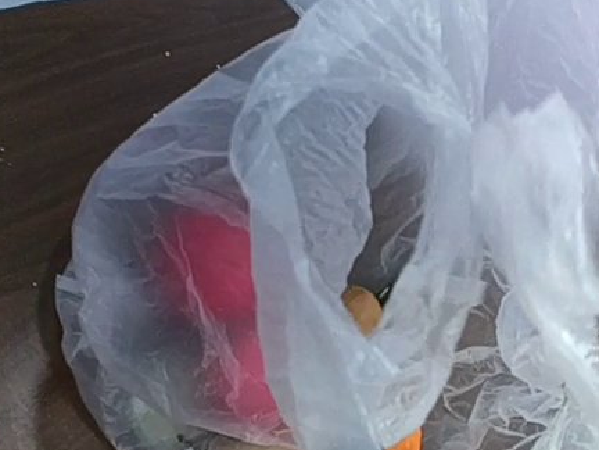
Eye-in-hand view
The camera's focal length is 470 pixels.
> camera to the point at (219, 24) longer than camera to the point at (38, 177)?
yes
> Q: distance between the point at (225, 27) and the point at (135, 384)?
around 41.7 centimeters
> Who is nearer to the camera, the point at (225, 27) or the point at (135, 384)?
the point at (135, 384)
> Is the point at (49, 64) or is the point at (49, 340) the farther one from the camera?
the point at (49, 64)
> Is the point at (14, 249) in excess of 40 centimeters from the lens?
no
